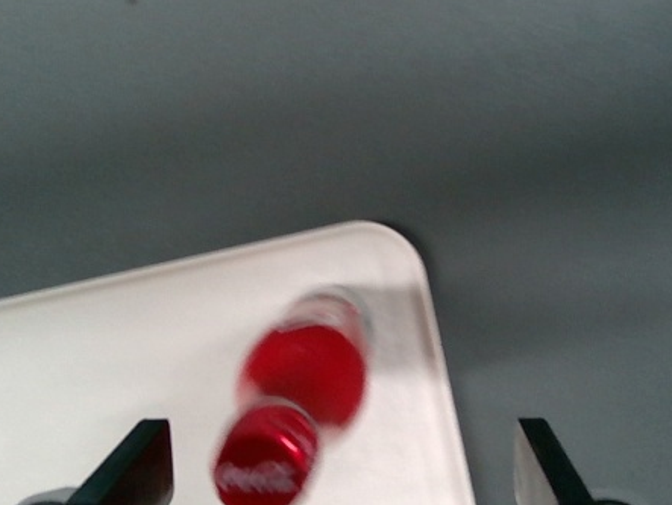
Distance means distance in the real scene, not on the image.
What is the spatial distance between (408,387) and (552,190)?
14.0cm

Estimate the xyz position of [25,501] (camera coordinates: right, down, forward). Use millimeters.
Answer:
(-179, 144, 353)

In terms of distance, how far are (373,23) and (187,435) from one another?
0.852ft

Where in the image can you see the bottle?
(284, 419)

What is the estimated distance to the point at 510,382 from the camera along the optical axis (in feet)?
1.09

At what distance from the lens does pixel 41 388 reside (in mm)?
350

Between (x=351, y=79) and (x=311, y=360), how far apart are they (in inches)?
6.85

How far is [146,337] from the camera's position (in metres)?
0.34

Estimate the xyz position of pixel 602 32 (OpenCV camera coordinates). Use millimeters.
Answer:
(152, -126, 319)

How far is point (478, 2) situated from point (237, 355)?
0.803ft

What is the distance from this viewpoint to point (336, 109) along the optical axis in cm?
33.1

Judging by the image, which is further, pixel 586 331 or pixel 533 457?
pixel 586 331

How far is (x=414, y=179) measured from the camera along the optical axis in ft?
1.08

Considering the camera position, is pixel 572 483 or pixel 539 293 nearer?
pixel 572 483

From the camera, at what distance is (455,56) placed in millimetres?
325

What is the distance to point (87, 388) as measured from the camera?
1.141ft

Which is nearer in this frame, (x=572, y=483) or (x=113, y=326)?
(x=572, y=483)

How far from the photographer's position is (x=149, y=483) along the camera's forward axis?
13.2 cm
